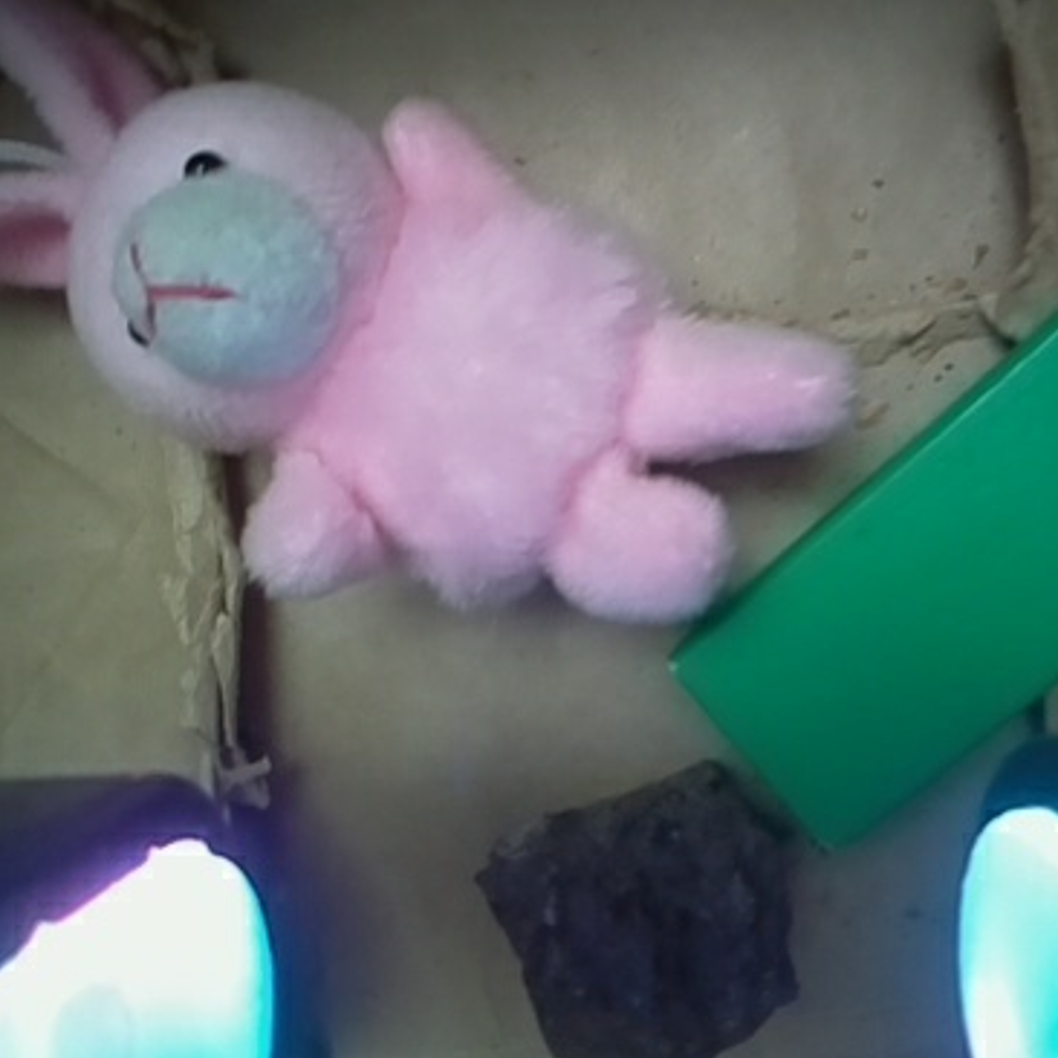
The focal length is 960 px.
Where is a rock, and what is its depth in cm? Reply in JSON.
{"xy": [637, 903], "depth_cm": 10.8}
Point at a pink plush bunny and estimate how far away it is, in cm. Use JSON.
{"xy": [463, 368], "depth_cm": 9.1}
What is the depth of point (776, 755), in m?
0.107
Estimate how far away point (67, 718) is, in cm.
12.6
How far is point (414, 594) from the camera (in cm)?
12.5
